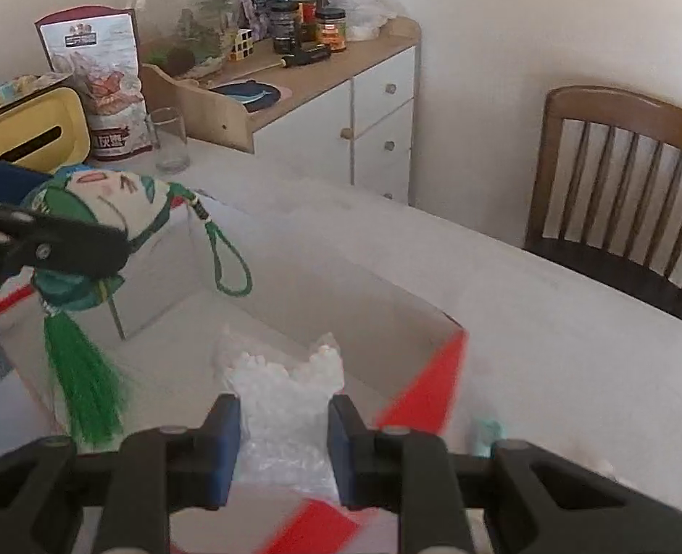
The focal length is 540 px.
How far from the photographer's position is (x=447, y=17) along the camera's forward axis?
42.57 inches

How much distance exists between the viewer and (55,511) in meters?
0.07

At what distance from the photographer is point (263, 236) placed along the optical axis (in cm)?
42.6

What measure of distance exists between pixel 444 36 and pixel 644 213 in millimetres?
581

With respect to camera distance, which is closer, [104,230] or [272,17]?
[104,230]

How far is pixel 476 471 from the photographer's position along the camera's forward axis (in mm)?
91

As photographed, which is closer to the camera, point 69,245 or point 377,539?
point 69,245

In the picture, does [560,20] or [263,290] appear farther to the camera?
[560,20]

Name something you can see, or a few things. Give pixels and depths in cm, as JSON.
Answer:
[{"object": "bag", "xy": [280, 402], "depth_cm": 14.5}]

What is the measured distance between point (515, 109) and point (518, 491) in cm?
118.6

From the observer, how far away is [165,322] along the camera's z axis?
19.00 inches

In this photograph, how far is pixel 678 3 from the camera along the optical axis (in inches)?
31.17

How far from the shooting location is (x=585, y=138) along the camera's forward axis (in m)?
1.00

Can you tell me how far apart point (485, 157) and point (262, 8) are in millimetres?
616

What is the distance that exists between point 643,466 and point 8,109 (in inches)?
30.59

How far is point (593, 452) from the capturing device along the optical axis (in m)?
0.38

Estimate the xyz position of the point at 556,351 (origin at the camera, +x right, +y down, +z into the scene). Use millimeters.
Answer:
(196, 66, 458)

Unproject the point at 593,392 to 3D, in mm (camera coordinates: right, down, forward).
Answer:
(219, 98, 421)
